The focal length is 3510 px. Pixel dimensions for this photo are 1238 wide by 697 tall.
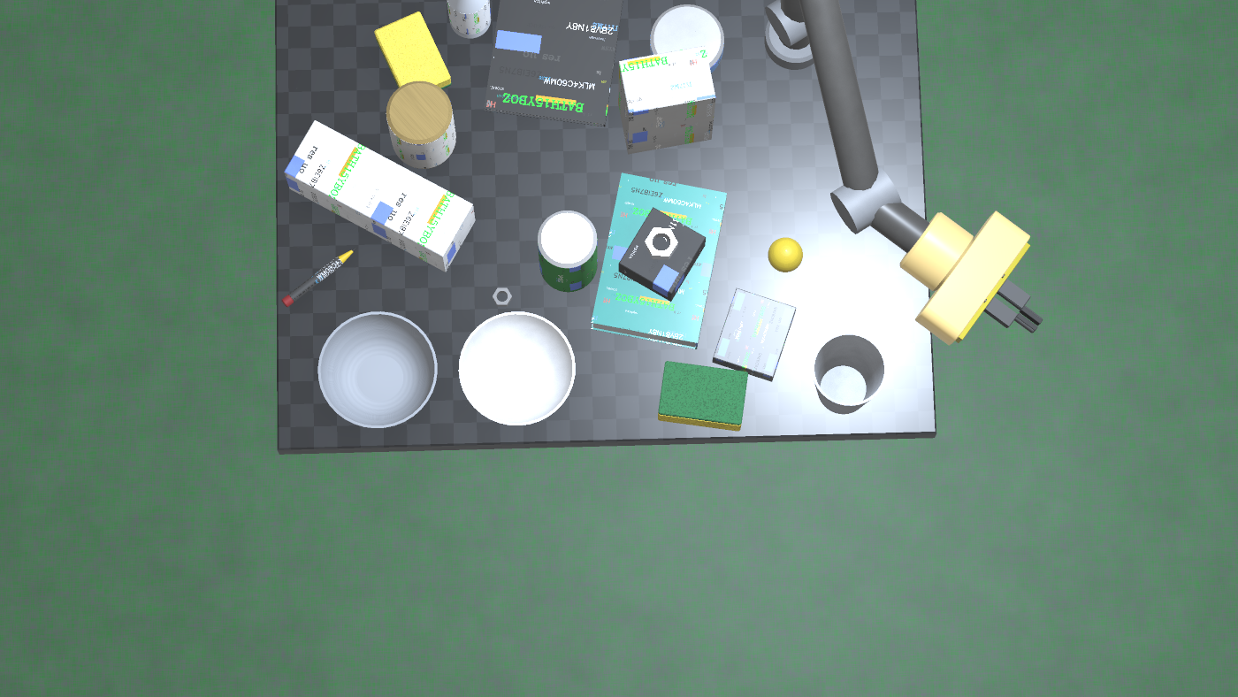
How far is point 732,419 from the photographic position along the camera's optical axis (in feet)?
12.84

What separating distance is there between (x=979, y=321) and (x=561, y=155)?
35.03 inches

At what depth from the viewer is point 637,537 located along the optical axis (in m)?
4.63

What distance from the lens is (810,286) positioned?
3.99m

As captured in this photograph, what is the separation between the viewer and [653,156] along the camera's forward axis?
4.02 meters

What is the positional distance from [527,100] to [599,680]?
91.8 cm

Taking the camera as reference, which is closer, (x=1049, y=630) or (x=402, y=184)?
(x=402, y=184)

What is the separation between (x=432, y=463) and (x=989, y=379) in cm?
75.1

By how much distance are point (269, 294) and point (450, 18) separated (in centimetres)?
79.7

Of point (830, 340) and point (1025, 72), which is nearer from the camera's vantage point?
point (830, 340)

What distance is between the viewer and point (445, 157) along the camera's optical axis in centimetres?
400.3

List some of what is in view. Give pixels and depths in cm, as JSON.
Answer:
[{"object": "nut", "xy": [506, 302], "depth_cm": 397.5}, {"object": "box", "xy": [661, 270], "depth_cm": 391.9}]

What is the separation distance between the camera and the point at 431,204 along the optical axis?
3.93 meters

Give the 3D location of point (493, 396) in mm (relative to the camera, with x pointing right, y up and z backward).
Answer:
(-141, -54, -3955)

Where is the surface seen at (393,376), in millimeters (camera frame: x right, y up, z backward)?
(-255, -31, -3962)

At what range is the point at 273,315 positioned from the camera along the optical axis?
15.410 feet

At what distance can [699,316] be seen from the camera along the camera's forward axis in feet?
12.95
